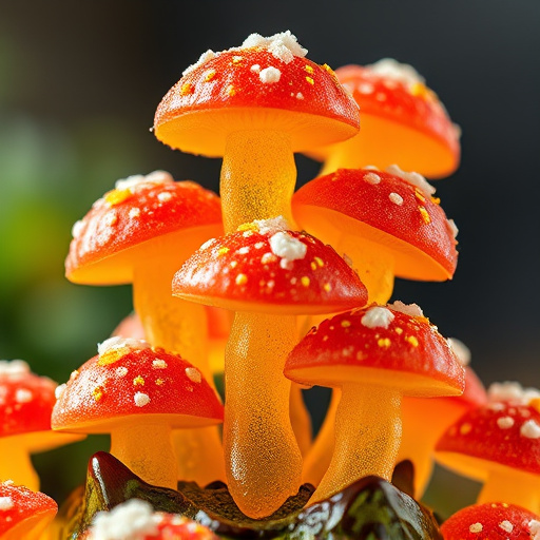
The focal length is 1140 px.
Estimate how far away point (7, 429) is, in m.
0.173
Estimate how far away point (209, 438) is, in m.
0.183
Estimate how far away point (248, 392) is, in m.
0.169
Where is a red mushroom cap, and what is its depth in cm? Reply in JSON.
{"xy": [255, 98], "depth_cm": 15.6}
